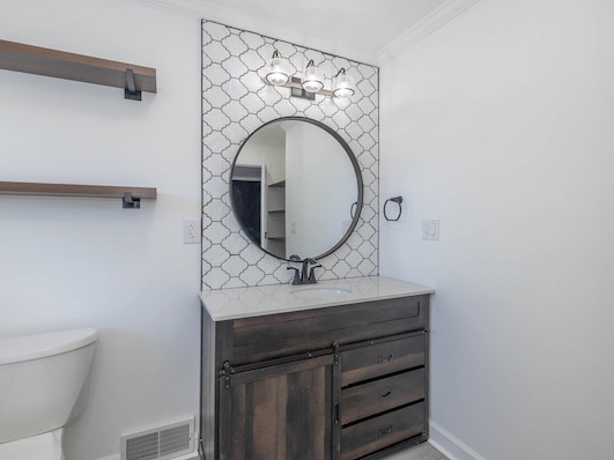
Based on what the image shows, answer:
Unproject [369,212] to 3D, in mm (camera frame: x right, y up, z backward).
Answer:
(449, 130, -2280)

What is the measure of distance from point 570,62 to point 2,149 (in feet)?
7.96

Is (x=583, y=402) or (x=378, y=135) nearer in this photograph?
(x=583, y=402)

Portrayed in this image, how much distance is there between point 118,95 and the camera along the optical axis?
5.30 ft

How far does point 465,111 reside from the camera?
168 centimetres

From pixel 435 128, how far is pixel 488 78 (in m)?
0.37

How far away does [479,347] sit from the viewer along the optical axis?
5.30ft

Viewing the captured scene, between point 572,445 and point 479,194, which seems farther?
point 479,194

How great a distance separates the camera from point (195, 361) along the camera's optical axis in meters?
1.79

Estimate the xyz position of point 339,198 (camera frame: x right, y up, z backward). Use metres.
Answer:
(0.22, 0.22, -2.19)

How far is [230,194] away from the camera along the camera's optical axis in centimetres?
183

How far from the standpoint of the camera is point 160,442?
1.70 metres

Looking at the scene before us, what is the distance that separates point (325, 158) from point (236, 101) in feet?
2.18

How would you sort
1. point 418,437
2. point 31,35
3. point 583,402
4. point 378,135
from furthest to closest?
1. point 378,135
2. point 418,437
3. point 31,35
4. point 583,402

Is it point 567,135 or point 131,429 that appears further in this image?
point 131,429

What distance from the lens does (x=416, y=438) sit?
70.8 inches

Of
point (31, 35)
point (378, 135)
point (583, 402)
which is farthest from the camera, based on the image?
point (378, 135)

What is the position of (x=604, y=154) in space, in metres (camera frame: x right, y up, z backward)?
(1.09, 0.28, -1.15)

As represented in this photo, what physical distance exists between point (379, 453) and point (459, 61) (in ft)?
6.99

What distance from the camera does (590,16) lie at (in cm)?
118

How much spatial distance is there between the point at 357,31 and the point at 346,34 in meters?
0.07

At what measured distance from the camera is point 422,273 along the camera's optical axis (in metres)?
1.96

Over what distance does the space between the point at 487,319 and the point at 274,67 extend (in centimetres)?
174
